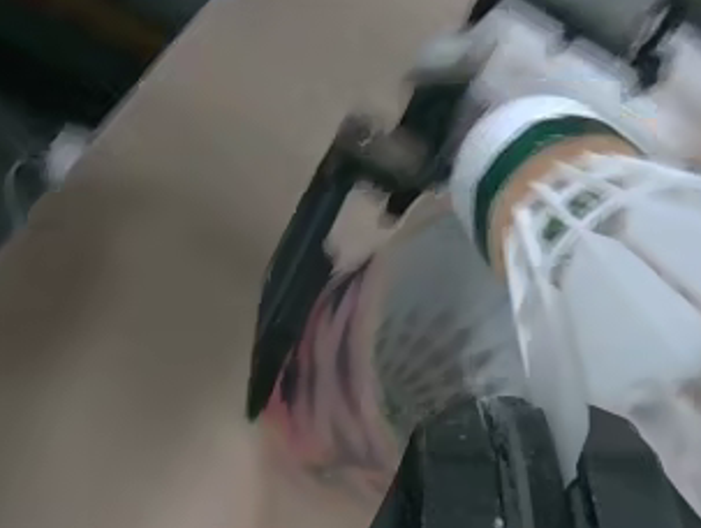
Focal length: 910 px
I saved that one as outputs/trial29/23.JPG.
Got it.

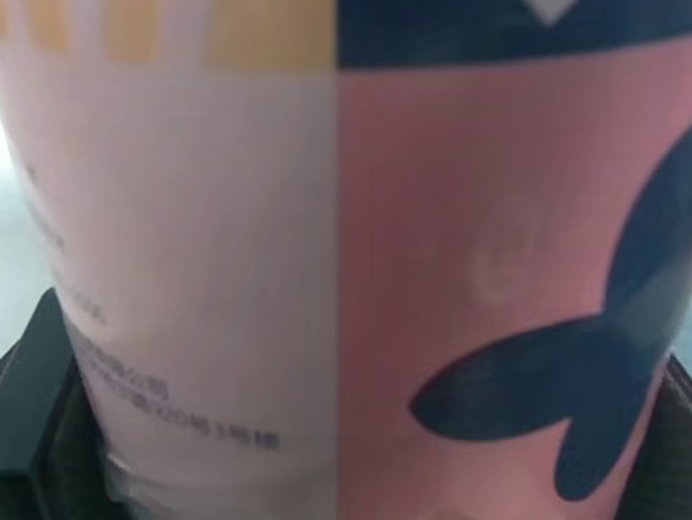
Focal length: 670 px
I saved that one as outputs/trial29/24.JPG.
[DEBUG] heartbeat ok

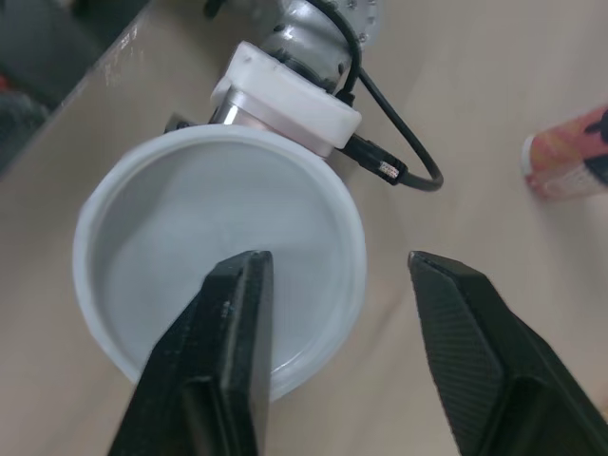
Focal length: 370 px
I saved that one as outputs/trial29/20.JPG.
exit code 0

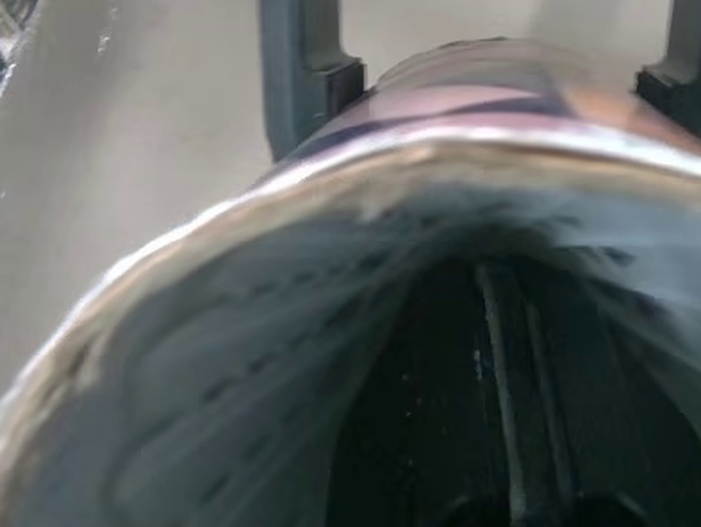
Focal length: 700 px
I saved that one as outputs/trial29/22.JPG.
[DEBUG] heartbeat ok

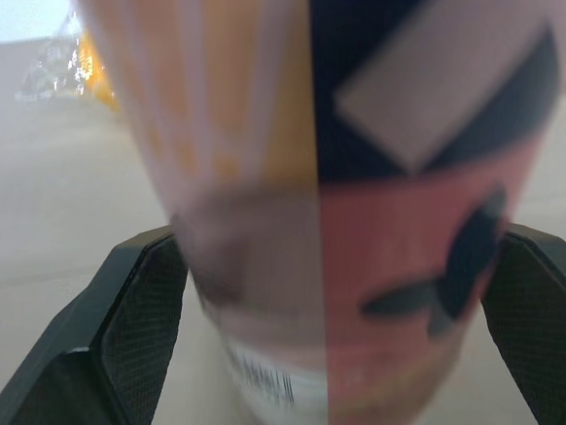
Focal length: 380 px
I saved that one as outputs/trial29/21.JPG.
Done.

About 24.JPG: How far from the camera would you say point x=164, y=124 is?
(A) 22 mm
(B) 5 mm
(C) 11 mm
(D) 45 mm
D

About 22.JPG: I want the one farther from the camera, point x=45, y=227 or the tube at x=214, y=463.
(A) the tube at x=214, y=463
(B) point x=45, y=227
B

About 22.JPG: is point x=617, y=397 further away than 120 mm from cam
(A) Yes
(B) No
B

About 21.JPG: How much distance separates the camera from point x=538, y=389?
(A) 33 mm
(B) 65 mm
B

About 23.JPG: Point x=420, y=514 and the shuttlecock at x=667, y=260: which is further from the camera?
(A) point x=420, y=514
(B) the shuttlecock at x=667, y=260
B

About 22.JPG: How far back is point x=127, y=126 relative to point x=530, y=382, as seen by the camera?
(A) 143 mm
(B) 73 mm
A

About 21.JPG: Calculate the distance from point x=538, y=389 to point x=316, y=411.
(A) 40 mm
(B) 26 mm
A

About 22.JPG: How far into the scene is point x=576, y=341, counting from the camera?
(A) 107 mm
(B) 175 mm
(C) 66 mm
C

